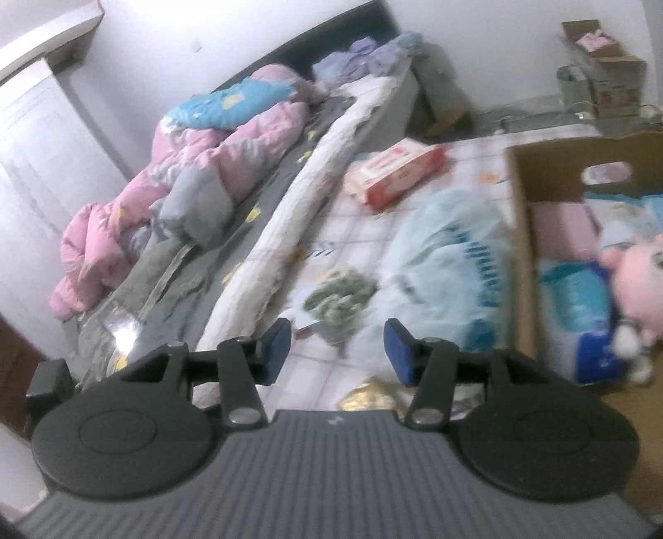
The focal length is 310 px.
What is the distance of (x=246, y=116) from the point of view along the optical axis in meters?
1.244

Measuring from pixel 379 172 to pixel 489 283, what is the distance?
0.376 metres

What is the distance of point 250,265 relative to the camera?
0.517 m

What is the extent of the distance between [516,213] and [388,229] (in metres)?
0.278

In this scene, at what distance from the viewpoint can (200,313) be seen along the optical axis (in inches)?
19.71

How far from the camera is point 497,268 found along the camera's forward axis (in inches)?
9.54

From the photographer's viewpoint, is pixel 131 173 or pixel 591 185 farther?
pixel 131 173

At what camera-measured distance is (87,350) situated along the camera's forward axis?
58.6cm

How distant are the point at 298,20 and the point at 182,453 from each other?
2319mm

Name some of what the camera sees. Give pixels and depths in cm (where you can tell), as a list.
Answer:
- white plastic bag [448, 265]: 25.9 cm
- cardboard box [524, 216]
- pink plush [638, 282]
- red wipes pack [394, 172]: 53.9 cm

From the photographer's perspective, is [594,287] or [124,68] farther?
[124,68]

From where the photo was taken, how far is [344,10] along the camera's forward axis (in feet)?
4.959

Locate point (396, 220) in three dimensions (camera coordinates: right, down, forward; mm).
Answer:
(101, -60, 525)

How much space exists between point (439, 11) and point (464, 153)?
4.728ft

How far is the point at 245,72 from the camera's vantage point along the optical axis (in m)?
2.008

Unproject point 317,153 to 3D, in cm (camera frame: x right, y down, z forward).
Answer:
(-5.7, -28.1, 82.2)

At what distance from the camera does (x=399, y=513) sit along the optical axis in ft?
0.110

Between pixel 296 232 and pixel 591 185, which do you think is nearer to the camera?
pixel 591 185
